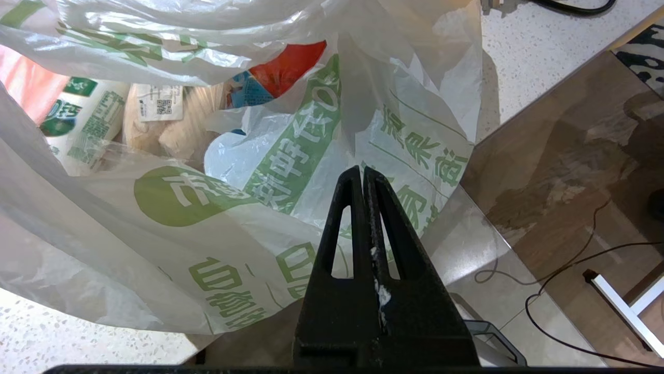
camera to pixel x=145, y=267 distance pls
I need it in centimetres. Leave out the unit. 17.4
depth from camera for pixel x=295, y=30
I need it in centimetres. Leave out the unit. 21.1
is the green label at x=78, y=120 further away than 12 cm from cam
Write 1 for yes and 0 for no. 1
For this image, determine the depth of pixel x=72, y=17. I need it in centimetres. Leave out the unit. 21.6
